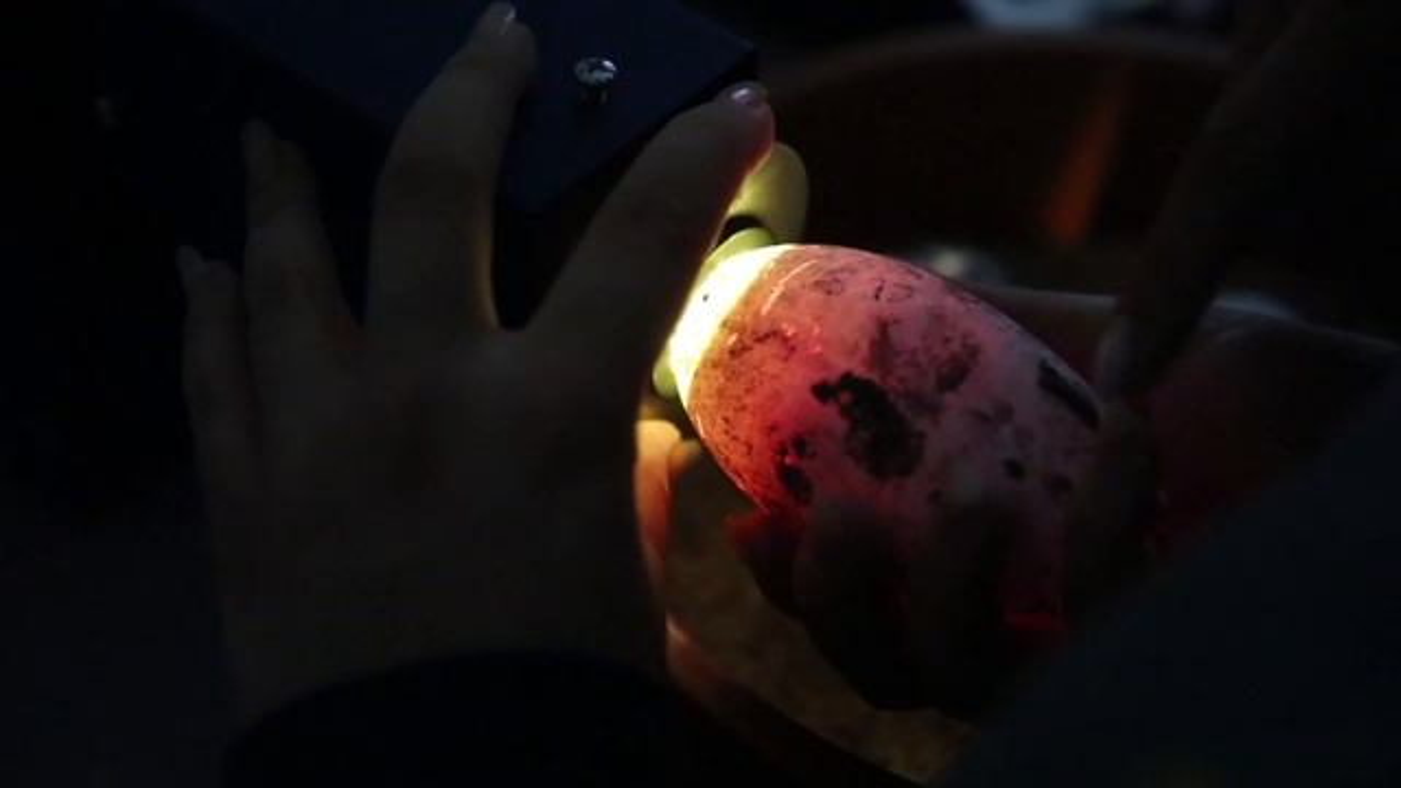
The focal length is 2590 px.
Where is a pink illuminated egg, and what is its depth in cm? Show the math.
Pixel: (883, 399)
Endpoints: (686, 311), (1075, 487)
Span in the image = sqrt((1075 - 686)^2 + (487 - 311)^2) = 427 px
Physical span ≈ 7.5 cm
Depth = focal length * physical span / span in the image = 2590 * 7.5 / 427 = 45.5 cm
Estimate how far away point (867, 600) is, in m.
0.457
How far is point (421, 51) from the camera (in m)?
0.462
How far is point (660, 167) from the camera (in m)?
0.427
